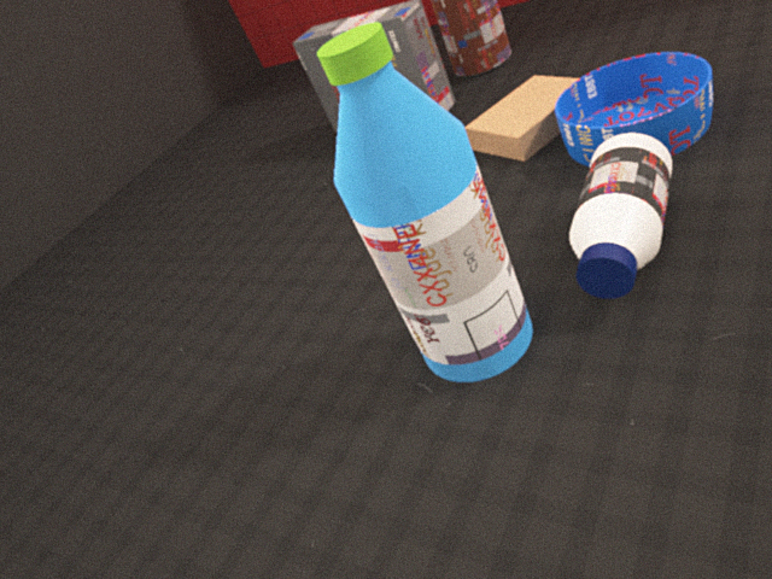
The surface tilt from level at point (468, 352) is 90 degrees.
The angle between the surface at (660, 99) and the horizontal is 2 degrees.
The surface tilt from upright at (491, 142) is 0 degrees.
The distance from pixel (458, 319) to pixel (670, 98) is 30.1 cm.
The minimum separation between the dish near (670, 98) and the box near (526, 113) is 0.6 cm.
